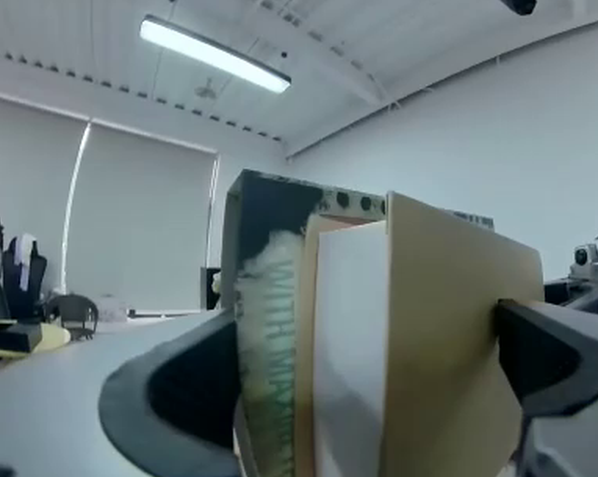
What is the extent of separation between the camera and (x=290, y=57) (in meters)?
1.695

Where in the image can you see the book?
[432, 362]

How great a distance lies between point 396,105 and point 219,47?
1.664 metres

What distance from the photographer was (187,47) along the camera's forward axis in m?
1.258

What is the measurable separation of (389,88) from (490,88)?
960 millimetres

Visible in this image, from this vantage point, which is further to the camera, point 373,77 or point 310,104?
point 310,104

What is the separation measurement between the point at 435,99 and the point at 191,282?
338.4 centimetres

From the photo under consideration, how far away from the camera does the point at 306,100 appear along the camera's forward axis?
2.350 meters

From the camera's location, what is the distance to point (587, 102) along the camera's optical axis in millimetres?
584

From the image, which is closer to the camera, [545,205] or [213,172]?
[545,205]

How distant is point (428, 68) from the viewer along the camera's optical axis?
145.4cm

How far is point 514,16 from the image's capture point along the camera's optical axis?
71.4cm

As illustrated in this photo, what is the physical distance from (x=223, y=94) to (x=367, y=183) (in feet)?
6.122

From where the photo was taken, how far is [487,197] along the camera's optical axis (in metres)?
1.280

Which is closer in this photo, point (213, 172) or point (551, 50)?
point (551, 50)

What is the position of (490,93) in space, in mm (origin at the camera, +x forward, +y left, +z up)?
(1156, -1402, 1080)

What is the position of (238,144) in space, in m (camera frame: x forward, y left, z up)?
(3.201, 0.883, 1.259)

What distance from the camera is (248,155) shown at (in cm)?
328.8
